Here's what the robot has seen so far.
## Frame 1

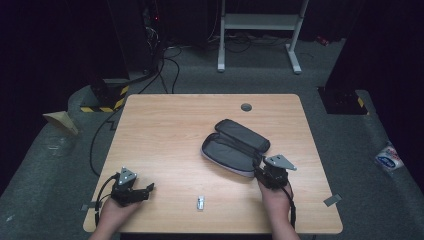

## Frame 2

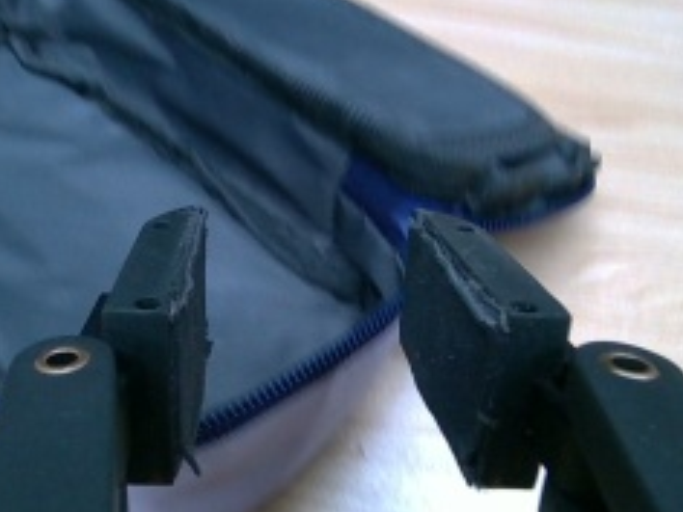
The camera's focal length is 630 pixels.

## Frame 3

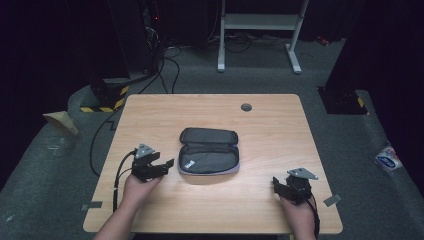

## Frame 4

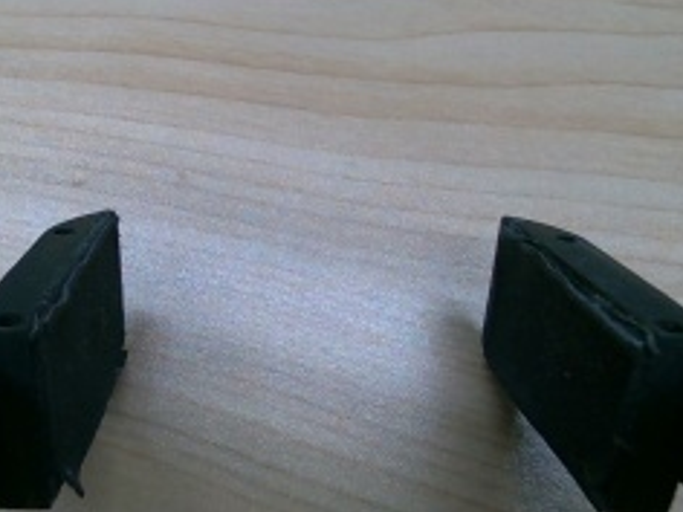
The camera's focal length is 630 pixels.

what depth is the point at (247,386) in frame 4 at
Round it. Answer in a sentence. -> The point at (247,386) in frame 4 sits 10 centimeters from the camera.
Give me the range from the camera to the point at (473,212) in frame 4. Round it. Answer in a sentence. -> The depth of the point at (473,212) in frame 4 is 12 centimeters.
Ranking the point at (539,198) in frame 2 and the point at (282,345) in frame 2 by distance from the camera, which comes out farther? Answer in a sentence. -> Seen from the camera, of the point at (539,198) in frame 2 and the point at (282,345) in frame 2 the further one is the point at (539,198) in frame 2.
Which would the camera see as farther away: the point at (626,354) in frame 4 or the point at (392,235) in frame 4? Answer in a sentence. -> Ranking the point at (626,354) in frame 4 and the point at (392,235) in frame 4 by depth, the farther comes out as the point at (392,235) in frame 4.
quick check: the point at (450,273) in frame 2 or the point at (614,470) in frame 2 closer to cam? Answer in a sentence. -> Looking at the point at (450,273) in frame 2 and the point at (614,470) in frame 2, the camera sits closer to the point at (614,470) in frame 2.
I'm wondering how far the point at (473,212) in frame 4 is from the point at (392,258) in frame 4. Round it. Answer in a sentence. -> The Euclidean distance from the point at (392,258) in frame 4 to the point at (473,212) in frame 4 measures 2 centimeters.
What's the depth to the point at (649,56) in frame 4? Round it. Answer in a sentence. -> Along the camera's viewing axis, the point at (649,56) in frame 4 is 15 centimeters out.
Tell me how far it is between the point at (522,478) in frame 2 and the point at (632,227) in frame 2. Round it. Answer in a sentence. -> Measured point to point, the point at (522,478) in frame 2 and the point at (632,227) in frame 2 are 15 centimeters apart.
